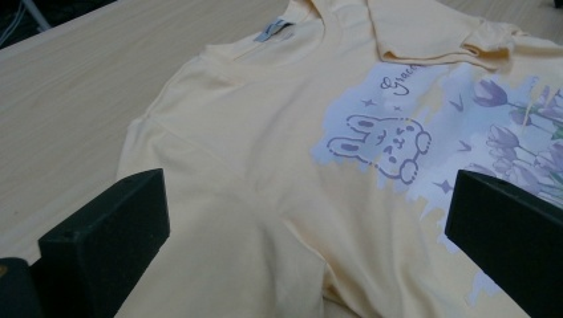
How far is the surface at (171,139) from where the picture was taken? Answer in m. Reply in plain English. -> Judging by eye, the surface at (171,139) is 0.234 m from the camera.
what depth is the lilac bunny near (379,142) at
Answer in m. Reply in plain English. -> The camera is separated from the lilac bunny near (379,142) by 0.216 m.
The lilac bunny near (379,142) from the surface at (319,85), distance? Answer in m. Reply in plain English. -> As the crow flies, the lilac bunny near (379,142) to the surface at (319,85) is 0.087 m.
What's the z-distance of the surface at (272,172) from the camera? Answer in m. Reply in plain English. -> The camera depth at the surface at (272,172) is 0.216 m.
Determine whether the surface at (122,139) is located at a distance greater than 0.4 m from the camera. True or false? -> False
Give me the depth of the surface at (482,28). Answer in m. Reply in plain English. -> The z-distance from the camera to the surface at (482,28) is 0.293 m.
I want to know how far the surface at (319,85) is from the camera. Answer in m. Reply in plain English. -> In camera coordinates, the surface at (319,85) has a depth of 0.269 m.
